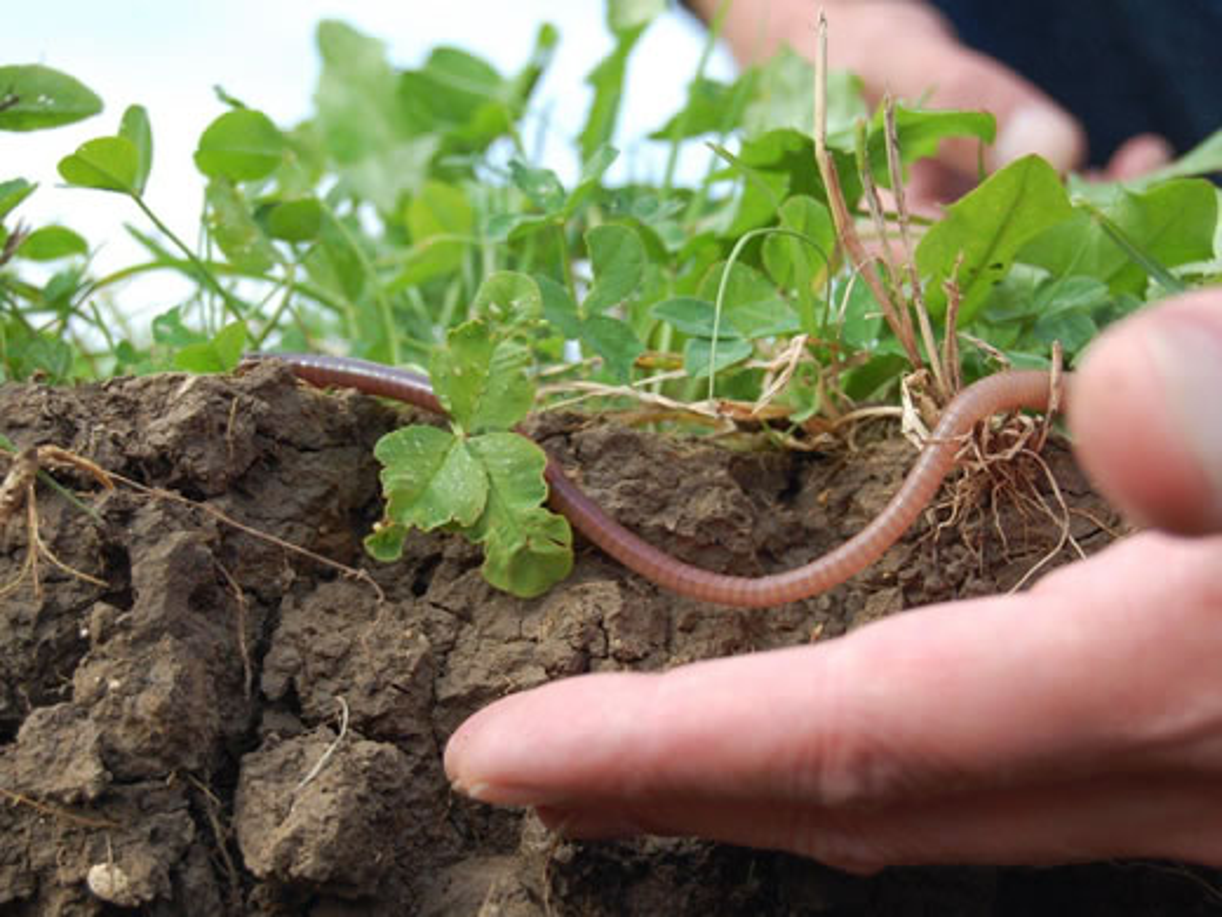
Q: Please identify which of the plant stem at x=193, y=259 and the pink earthworm segment is nearest the camera. Return JSON.
A: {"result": "pink earthworm segment"}
Q: Give the depth of the spot at x=88, y=657 relative to the camera. (in meters) Return JSON.
A: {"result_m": 0.201}
Q: Tell me if the spot at x=403, y=767 is nearer to the camera than 0.13 m. Return JSON.
A: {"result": false}
Q: Find the depth of the spot at x=466, y=452. (in meters) Return JSON.
A: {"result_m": 0.213}
Q: For this image, determine the depth of the spot at x=513, y=525. (in meters) Return JSON.
A: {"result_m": 0.211}
Q: Length of the straight line joining the plant stem at x=193, y=259 and the pink earthworm segment at x=699, y=579 in meters? Return JSON.
A: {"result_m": 0.086}
